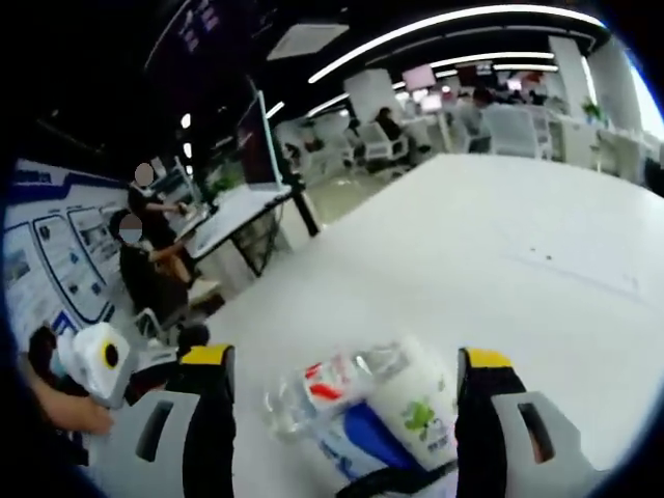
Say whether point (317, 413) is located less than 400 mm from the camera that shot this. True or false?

True.

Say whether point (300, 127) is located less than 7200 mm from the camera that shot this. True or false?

True.

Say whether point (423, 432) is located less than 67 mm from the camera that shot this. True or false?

False.

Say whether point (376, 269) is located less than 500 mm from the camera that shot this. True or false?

True.

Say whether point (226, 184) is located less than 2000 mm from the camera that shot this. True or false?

False.

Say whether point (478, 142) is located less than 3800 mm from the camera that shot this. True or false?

True.

